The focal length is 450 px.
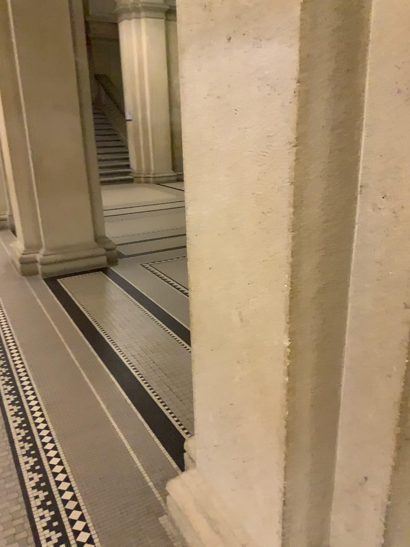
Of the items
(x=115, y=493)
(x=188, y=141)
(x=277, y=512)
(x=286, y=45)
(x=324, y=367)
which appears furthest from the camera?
(x=115, y=493)

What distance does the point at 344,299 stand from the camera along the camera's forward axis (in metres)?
1.15

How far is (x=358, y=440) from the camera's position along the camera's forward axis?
3.92 feet

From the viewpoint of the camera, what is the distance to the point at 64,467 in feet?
7.07

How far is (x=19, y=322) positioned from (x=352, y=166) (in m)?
3.35

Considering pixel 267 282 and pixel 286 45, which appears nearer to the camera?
pixel 286 45

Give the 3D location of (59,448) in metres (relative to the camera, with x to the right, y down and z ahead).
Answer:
(-0.73, 0.91, 2.29)

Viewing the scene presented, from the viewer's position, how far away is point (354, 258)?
3.64 feet

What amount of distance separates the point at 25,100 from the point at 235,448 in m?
4.14

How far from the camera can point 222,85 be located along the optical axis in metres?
1.13

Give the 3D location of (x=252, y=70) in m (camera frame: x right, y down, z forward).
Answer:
(0.11, -0.44, 1.02)

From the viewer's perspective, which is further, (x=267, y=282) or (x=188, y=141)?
(x=188, y=141)

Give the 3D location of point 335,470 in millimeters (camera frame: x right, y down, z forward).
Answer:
(375, 579, 1297)

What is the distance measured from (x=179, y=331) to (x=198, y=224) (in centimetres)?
229

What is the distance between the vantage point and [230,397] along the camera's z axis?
1384 mm

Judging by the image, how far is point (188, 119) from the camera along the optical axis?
1351mm

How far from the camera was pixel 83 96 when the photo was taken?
468 cm

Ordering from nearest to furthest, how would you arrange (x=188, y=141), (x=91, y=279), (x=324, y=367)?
1. (x=324, y=367)
2. (x=188, y=141)
3. (x=91, y=279)

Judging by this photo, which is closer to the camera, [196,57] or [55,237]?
[196,57]

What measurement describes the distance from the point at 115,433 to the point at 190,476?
74cm

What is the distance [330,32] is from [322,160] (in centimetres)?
25

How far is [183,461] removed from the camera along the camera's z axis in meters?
2.16

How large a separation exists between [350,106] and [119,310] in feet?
10.6
